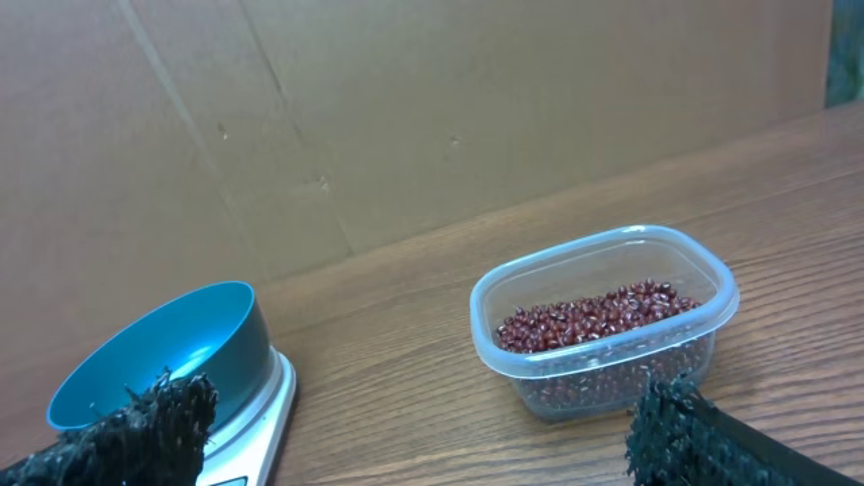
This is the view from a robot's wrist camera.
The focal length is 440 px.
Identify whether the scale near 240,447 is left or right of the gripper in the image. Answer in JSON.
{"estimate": "left"}

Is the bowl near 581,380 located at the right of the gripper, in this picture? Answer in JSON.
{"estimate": true}

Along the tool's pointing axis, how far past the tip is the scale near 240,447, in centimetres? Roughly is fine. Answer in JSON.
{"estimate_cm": 17}

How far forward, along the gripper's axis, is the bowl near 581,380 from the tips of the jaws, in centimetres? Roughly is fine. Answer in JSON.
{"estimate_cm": 13}

